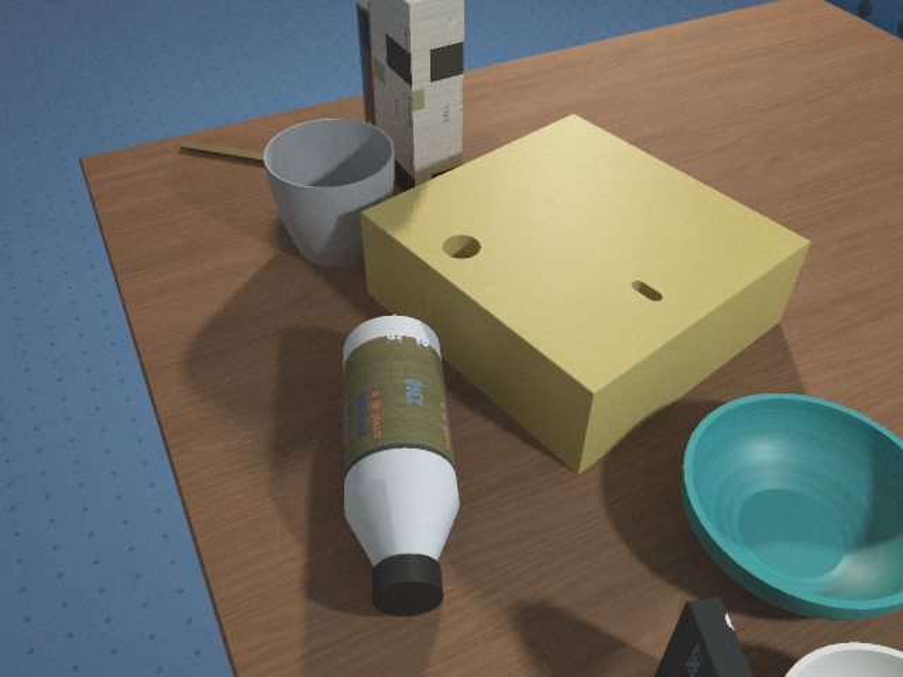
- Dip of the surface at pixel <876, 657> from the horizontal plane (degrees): 84
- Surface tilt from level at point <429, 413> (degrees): 38
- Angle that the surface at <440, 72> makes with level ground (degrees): 90
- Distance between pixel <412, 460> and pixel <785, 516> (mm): 188
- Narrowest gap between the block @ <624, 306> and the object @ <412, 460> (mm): 13
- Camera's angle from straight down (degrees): 45
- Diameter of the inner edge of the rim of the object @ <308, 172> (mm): 78
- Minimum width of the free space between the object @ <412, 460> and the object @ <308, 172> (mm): 95
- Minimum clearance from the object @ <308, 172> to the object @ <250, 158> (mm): 69
